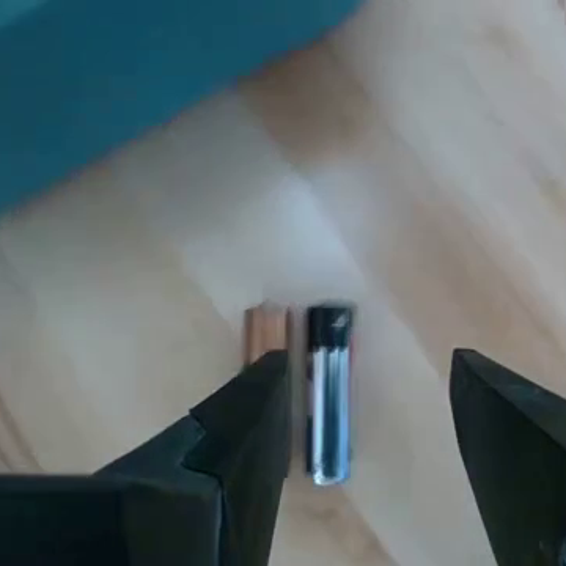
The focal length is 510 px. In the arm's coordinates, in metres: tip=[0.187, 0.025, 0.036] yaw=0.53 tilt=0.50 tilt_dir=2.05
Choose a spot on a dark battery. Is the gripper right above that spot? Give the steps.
Dark battery: pixel (329, 395)
Going straight down, the gripper lands at: (348, 371)
Offset right in the picture ~ -0.005 m
Offset up in the picture ~ -0.007 m
Picture right, in the arm's axes = (cos(yaw), sin(yaw)) = (cos(0.53), sin(0.53)) = (0.863, 0.506)
Picture up, in the arm's axes = (-sin(yaw), cos(yaw)) = (-0.506, 0.863)
Move = offset right * picture right + offset up * picture up = -0.005 * (0.863, 0.506) + (-0.007) * (-0.506, 0.863) = (-0.001, -0.009) m
New position = tip + move = (0.187, 0.025) + (-0.001, -0.009) = (0.186, 0.016) m
Length of the move = sqrt((-0.001)**2 + (-0.009)**2) = 0.009 m
Lined up (within 0.02 m)? 0.009 < 0.02, so yes
